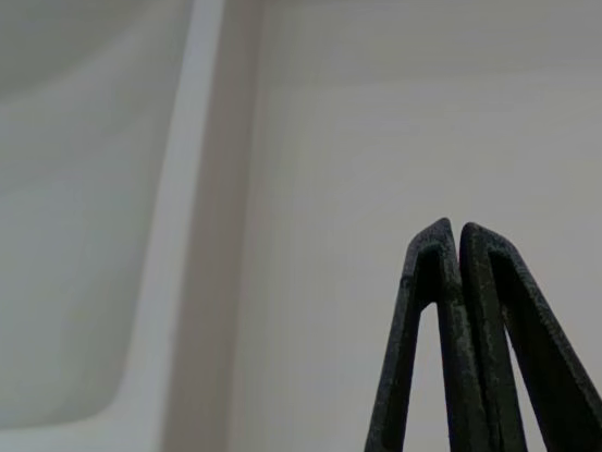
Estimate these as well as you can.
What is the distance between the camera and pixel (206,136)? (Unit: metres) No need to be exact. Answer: 0.30 metres
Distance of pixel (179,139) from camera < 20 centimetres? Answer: no
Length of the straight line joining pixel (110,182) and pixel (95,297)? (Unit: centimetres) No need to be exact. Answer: 8 centimetres
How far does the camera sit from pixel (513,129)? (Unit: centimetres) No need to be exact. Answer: 35 centimetres
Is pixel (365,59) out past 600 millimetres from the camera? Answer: no
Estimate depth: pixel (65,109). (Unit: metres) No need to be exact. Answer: 0.46 metres
